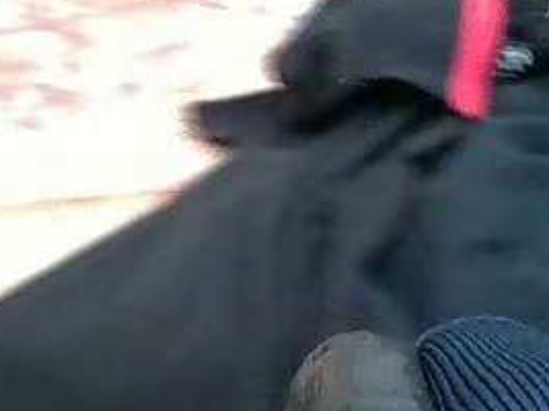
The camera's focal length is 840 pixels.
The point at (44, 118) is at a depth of 564 millimeters.
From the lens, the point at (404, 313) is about 266 millimeters away.
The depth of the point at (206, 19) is 795 millimeters.
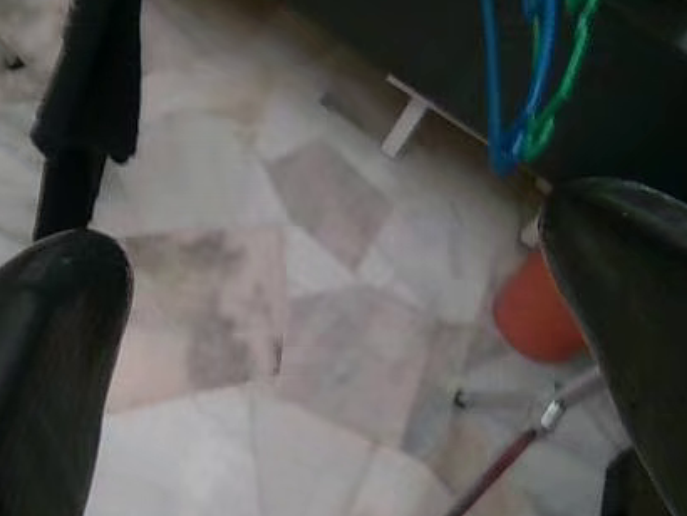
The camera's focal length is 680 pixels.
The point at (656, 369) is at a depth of 80 millimeters.
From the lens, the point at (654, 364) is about 81 millimeters away.
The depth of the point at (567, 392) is 827 millimeters.
